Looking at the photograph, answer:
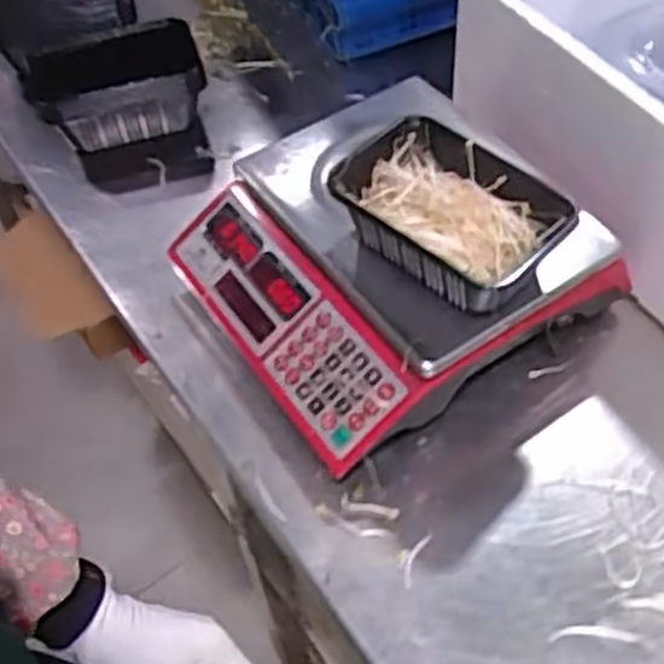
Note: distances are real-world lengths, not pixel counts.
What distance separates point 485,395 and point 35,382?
4.218ft

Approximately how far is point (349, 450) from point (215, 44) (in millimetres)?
657

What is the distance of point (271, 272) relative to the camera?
30.51 inches

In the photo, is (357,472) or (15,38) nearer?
(357,472)

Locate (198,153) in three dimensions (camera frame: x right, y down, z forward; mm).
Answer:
(-150, -201, 972)

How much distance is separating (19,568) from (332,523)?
10.45 inches

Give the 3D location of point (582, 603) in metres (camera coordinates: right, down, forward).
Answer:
(0.187, 0.202, 0.645)

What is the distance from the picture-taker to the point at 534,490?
71.0 cm

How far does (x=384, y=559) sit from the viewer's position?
2.203 ft

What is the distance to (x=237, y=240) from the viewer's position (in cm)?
80.9

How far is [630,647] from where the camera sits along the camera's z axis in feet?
2.037

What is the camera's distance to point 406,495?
72.1 centimetres

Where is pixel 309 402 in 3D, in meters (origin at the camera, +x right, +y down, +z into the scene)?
(-0.018, 0.058, 0.717)

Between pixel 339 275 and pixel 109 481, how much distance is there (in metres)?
1.130

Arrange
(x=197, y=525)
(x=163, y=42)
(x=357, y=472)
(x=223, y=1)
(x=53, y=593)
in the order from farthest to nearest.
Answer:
1. (x=197, y=525)
2. (x=223, y=1)
3. (x=163, y=42)
4. (x=357, y=472)
5. (x=53, y=593)

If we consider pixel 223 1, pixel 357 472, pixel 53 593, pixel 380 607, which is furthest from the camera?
pixel 223 1

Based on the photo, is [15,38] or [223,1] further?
[223,1]

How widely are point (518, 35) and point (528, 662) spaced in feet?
1.747

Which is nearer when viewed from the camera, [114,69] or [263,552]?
[114,69]

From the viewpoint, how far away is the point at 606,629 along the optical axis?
0.630m

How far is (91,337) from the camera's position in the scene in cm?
129.7

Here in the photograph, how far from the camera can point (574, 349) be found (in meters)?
0.780

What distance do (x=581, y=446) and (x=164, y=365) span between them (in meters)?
0.382
